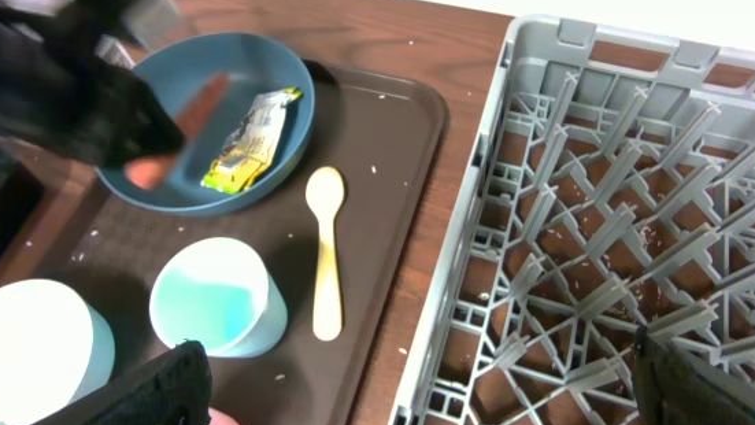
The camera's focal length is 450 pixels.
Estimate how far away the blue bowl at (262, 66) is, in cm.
44.3
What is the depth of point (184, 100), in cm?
45.4
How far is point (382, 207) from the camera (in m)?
0.402
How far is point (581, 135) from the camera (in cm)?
41.6
